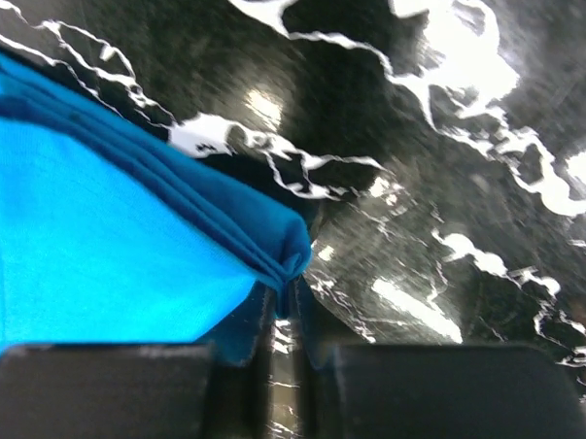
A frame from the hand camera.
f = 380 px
- Which direction and how far sideways to align the fingertips with the blue cloth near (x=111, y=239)? (Unit: cm)
= left by 7
